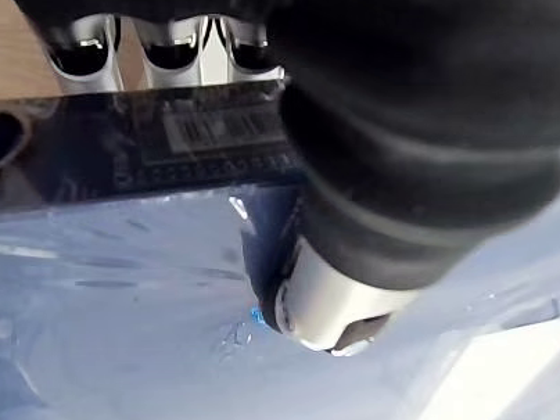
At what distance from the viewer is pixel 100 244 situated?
7.3 cm

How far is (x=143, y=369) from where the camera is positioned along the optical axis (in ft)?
0.329

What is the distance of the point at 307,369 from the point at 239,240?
0.057 m

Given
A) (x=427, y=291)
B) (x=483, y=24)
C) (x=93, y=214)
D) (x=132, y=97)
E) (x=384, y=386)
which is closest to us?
(x=483, y=24)

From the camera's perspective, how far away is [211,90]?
95mm

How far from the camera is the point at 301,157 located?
0.065 m

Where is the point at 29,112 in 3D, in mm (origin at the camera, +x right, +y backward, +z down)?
(-50, -80, -20)

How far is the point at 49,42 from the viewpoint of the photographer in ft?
0.307

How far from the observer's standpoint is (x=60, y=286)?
75mm

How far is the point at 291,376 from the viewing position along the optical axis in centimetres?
12.0

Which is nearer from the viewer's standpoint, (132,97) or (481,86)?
(481,86)

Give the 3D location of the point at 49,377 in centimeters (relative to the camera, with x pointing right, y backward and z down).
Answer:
(-5.4, -9.1, 3.9)

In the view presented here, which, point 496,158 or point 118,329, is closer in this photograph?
point 496,158

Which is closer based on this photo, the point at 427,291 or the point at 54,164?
the point at 54,164

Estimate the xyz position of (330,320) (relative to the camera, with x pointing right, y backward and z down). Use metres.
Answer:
(0.010, -0.082, 0.022)

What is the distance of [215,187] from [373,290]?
0.032 m

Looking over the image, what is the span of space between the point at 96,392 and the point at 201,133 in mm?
72

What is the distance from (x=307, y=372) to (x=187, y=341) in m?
0.041

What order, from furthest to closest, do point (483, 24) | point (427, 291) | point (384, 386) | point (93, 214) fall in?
point (384, 386), point (427, 291), point (93, 214), point (483, 24)

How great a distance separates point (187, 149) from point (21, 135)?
31 mm

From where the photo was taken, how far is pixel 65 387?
0.315ft

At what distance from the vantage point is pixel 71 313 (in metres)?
0.080

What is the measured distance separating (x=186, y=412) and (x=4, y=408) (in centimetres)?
4.9
